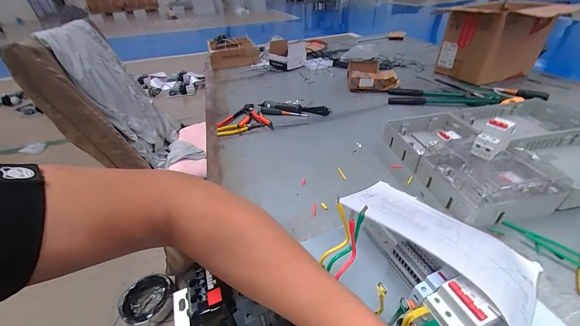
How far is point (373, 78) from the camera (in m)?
1.078
